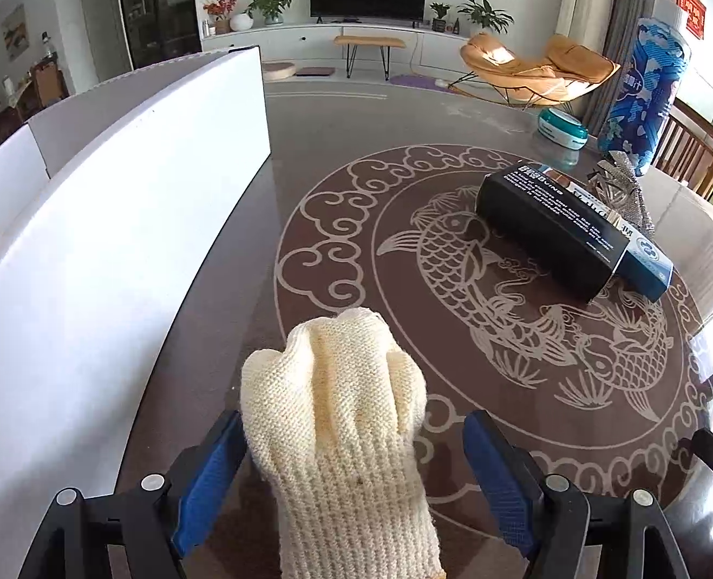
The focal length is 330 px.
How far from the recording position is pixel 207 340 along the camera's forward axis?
0.155 m

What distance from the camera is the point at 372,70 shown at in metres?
2.183

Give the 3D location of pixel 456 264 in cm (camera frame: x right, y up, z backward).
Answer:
(6.0, 1.6, -19.4)

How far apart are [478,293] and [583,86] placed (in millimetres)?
2080

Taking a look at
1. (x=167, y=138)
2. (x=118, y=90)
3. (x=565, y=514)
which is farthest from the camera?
(x=118, y=90)

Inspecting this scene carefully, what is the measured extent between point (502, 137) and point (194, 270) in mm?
348

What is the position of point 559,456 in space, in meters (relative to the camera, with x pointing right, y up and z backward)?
(0.097, -0.076, -0.121)

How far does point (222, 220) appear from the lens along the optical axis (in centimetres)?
20.6

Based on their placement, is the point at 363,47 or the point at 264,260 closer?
the point at 264,260

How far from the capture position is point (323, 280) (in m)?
0.181

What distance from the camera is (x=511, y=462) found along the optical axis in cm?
7.8

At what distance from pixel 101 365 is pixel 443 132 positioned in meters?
0.352

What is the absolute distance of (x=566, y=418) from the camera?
0.134 m

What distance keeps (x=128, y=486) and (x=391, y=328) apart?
0.491 ft

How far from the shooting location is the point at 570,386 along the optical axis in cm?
14.5

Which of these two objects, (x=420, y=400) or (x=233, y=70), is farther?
(x=233, y=70)

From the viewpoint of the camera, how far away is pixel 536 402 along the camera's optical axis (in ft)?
0.458

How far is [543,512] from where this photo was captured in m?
0.059

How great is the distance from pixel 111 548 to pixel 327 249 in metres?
0.199

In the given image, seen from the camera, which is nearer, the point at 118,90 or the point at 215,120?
the point at 215,120

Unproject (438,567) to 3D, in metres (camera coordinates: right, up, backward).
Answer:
(0.027, -0.088, -0.077)

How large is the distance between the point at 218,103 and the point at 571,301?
0.815 ft

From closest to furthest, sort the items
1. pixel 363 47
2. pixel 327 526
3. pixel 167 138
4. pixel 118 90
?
1. pixel 327 526
2. pixel 167 138
3. pixel 118 90
4. pixel 363 47
